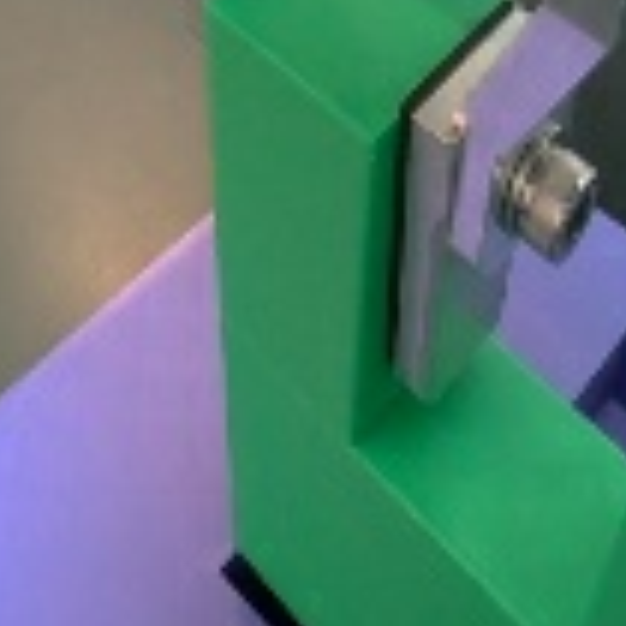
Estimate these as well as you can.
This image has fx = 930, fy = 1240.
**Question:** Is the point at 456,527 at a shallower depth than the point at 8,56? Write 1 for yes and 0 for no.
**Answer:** 1

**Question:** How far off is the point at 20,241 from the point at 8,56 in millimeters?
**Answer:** 80

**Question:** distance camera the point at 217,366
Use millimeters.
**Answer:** 222

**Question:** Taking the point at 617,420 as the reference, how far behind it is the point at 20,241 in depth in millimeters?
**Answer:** 78

